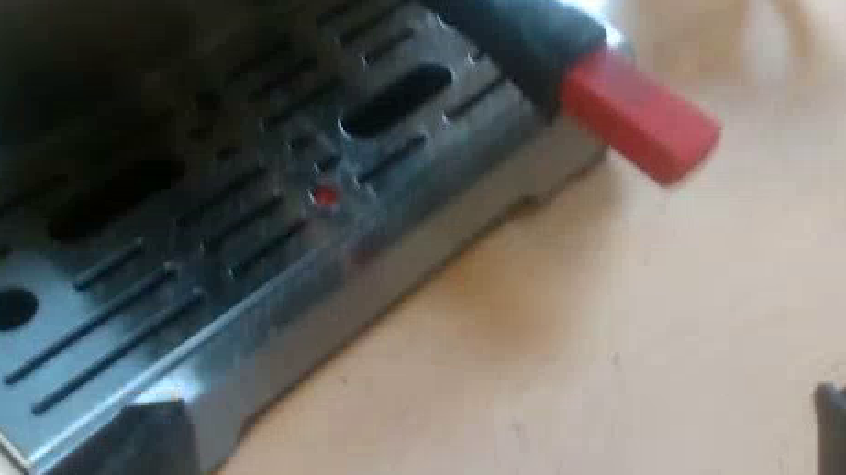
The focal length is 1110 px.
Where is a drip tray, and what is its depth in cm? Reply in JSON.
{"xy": [189, 244], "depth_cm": 39.9}
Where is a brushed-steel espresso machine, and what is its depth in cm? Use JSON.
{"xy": [189, 123], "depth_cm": 43.5}
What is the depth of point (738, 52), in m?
0.57
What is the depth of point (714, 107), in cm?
54.4
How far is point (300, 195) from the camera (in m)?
0.42
